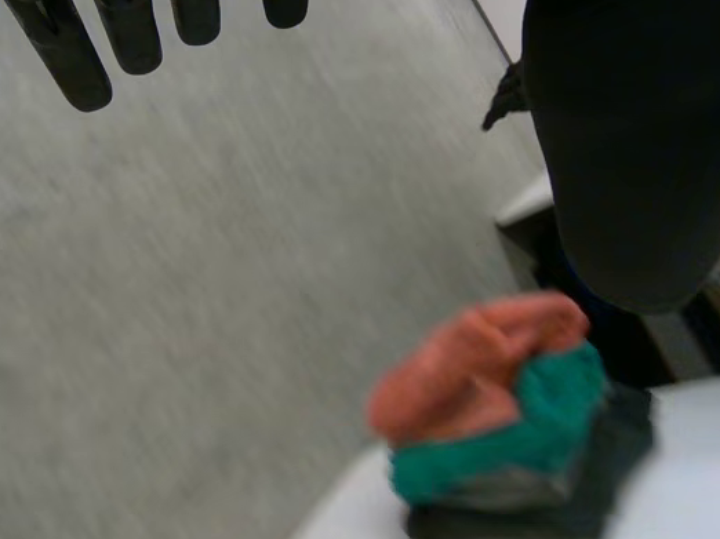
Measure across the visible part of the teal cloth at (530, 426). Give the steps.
Real span ≈ 23.2 cm
Endpoints: (416, 504), (604, 376)
Apparent span = sqrt((604 - 416)^2 + (504 - 376)^2) = 227 px
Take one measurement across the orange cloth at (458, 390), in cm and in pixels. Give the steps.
Real span ≈ 22.7 cm
Endpoints: (400, 446), (560, 294)
Apparent span = sqrt((560 - 400)^2 + (446 - 294)^2) = 221 px
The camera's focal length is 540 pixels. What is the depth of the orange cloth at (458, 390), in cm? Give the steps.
Depth = focal length * real span / apparent span = 540 * 22.7 / 221 = 55.5 cm
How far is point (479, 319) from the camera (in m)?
0.483
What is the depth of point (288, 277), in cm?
96.7
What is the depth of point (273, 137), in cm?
109.8
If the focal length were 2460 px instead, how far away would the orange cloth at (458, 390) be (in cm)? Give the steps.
Depth = focal length * real span / apparent span = 2460 * 22.7 / 221 = 252.7 cm
